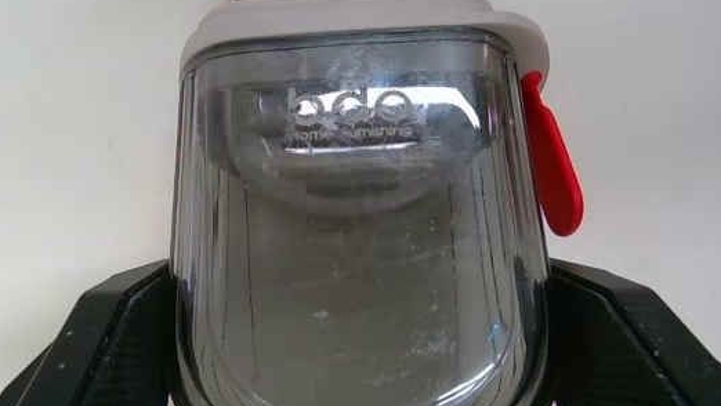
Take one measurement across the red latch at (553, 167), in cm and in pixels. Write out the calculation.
Actual span ≈ 3.1 cm
Edges: (532, 72), (569, 235)
Span in pixels = sqrt((569 - 532)^2 + (235 - 72)^2) = 167 px
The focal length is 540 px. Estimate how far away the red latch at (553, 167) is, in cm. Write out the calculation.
Distance from the camera = focal length * actual span / span in pixels = 540 * 3.1 / 167 = 10.0 cm
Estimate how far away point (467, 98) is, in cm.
9.0
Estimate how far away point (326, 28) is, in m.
0.094
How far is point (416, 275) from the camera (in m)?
0.088
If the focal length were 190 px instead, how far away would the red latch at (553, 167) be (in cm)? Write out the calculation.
Distance from the camera = focal length * actual span / span in pixels = 190 * 3.1 / 167 = 3.5 cm
